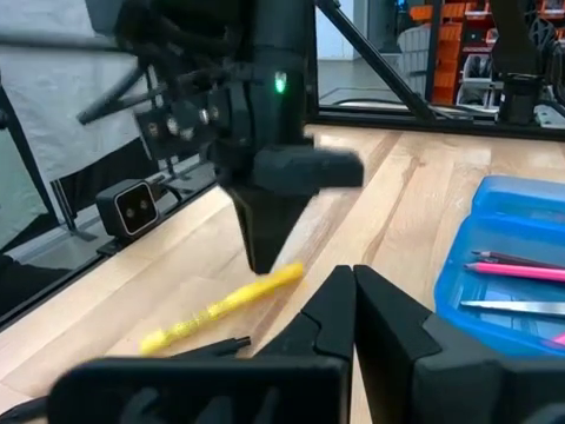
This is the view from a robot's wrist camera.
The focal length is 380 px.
please estimate depth for pixel (x=197, y=273)
Round it.
=> about 13 inches
What's the depth to pixel (x=540, y=185)? Round it.
=> about 15 inches
Which is the closer of the two, pixel (x=437, y=72) or pixel (x=112, y=272)?
=> pixel (x=112, y=272)
Is it the case that pixel (x=48, y=365) lies farther from the camera than pixel (x=405, y=88)?
=> no
